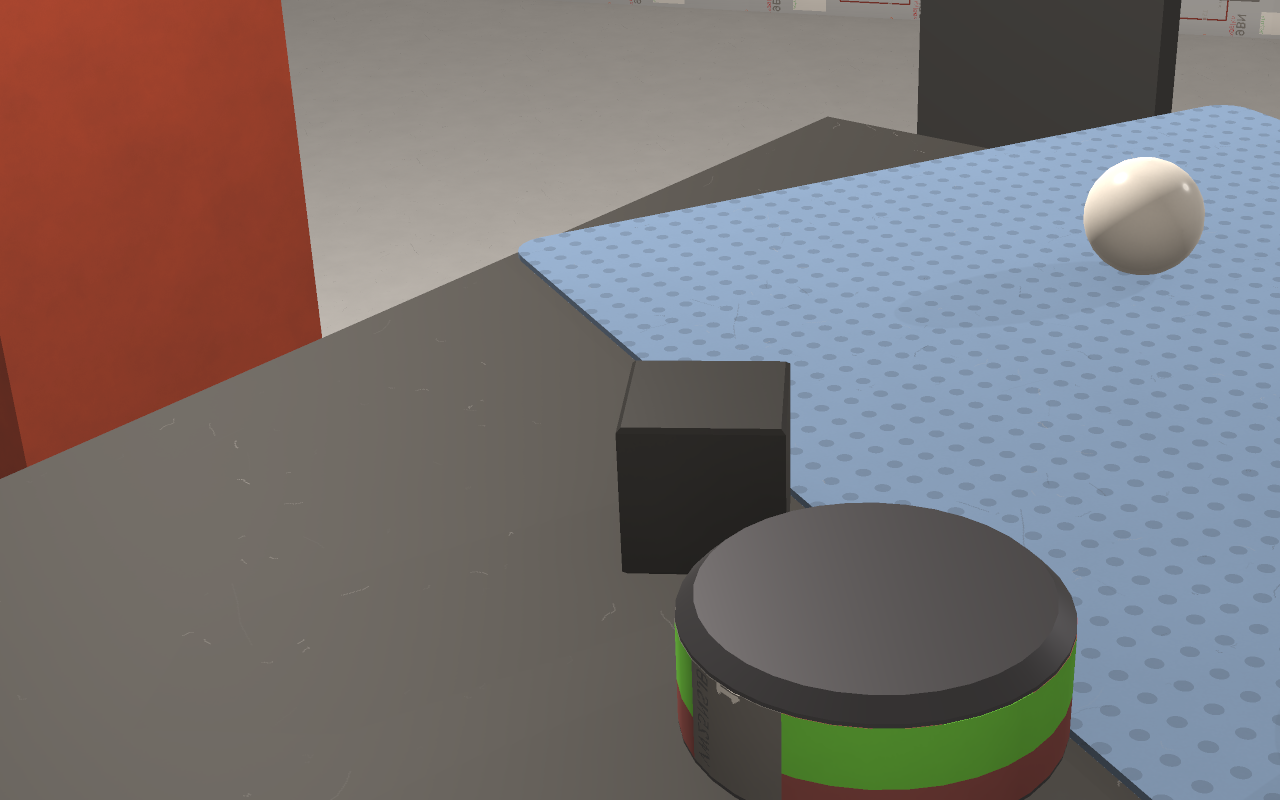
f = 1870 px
How far is the ball at pixel [1144, 216] beyond the cube at pixel [699, 457] as seen from the camera?
A: 35mm
B: 153mm
C: 73mm
B
Give the depth of the spot at pixel [771, 176] relative to the camera.
A: 752mm
B: 424mm
C: 1332mm
A
Determine whether the can at pixel [874, 658] is positioned at a distance of less than 700mm from the camera.
A: Yes
B: No
A
How far is the spot at pixel [593, 568] from where the picture was taken?
A: 481mm
B: 234mm
C: 164mm
D: 336mm
A
Which of the spot at pixel [399, 494] and the spot at pixel [737, 623] is at the greater distance from the camera?
A: the spot at pixel [399, 494]
B: the spot at pixel [737, 623]
A
